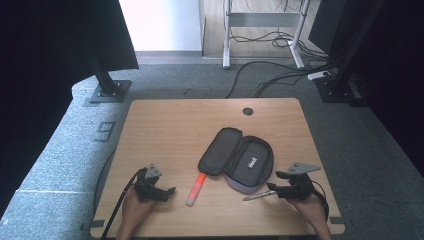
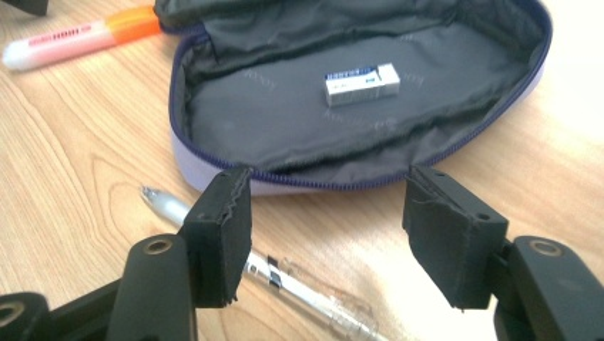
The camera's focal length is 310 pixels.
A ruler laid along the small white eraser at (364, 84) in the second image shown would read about 44 mm.
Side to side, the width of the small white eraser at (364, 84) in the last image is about 20 mm.
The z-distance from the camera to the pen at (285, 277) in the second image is 144 mm.
